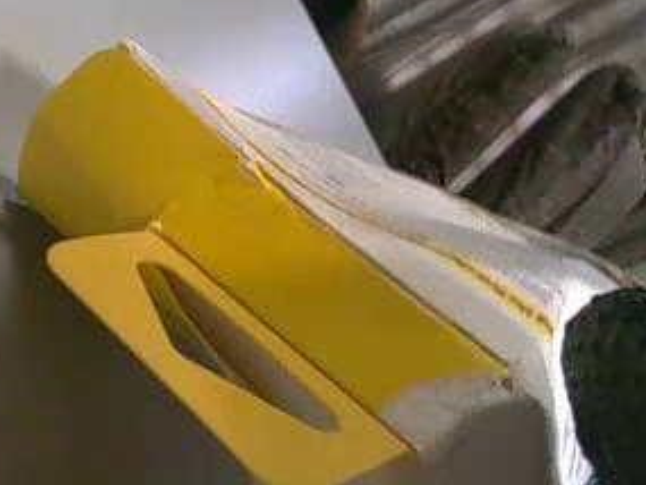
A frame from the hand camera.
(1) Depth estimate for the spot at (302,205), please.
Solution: 12.2cm
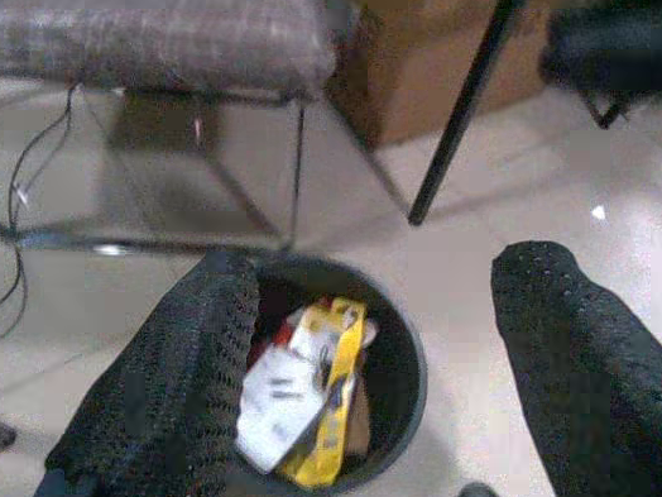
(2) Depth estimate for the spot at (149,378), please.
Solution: 6.7cm
